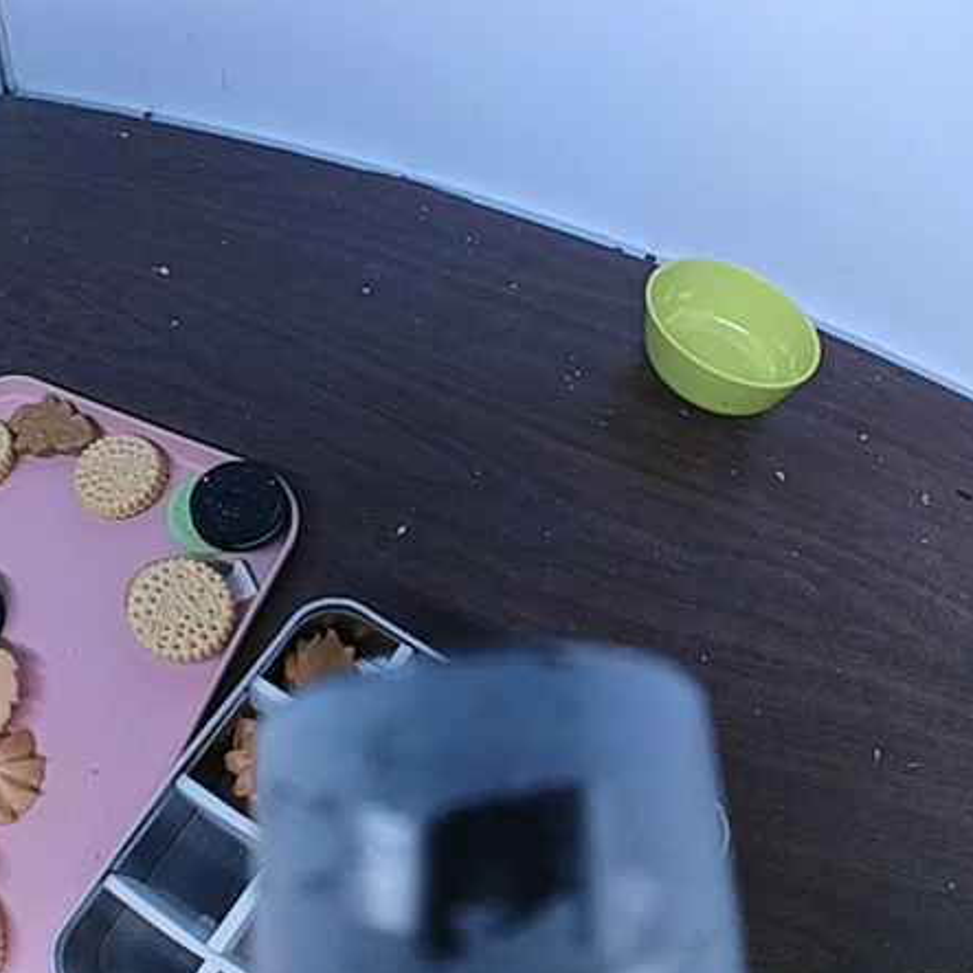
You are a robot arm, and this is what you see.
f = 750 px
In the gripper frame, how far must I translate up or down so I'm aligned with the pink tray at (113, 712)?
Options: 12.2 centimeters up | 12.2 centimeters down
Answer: 12.2 centimeters down
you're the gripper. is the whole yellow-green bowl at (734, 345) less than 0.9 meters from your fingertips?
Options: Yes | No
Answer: Yes
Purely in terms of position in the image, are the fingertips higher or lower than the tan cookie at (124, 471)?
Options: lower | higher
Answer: lower
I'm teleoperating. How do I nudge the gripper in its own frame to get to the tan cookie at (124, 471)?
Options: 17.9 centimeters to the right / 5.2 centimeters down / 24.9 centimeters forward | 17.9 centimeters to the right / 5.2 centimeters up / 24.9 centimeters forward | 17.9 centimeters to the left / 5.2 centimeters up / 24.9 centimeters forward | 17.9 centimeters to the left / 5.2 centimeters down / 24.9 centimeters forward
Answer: 17.9 centimeters to the left / 5.2 centimeters down / 24.9 centimeters forward
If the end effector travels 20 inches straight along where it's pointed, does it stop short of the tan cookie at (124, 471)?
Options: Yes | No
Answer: No
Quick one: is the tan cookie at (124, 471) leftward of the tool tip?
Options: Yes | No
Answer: Yes
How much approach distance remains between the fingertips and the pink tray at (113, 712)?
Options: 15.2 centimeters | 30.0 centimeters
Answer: 15.2 centimeters
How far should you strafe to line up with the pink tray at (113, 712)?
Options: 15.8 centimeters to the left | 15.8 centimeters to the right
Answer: 15.8 centimeters to the left
